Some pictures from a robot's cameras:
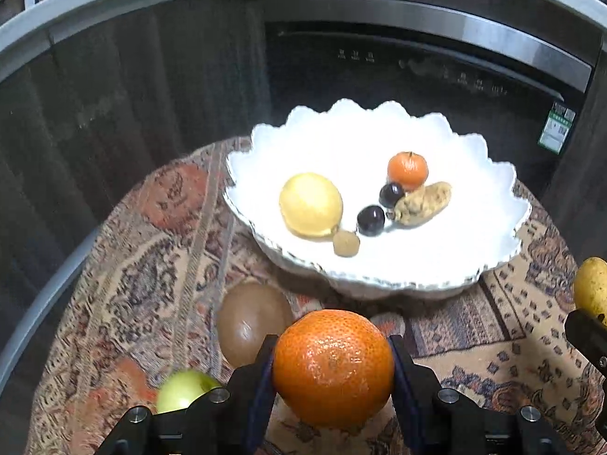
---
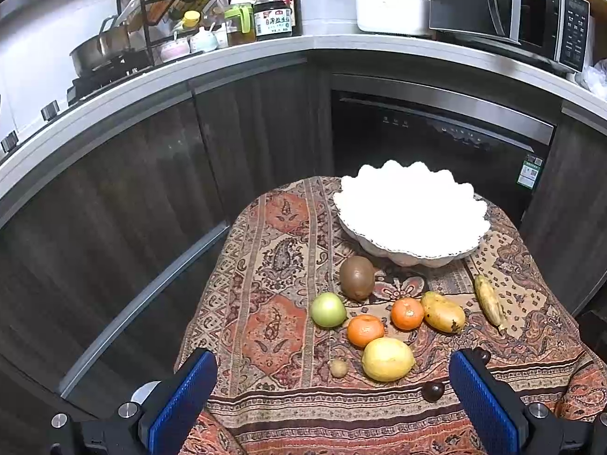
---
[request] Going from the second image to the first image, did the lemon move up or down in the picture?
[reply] up
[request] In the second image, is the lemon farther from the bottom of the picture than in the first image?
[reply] no
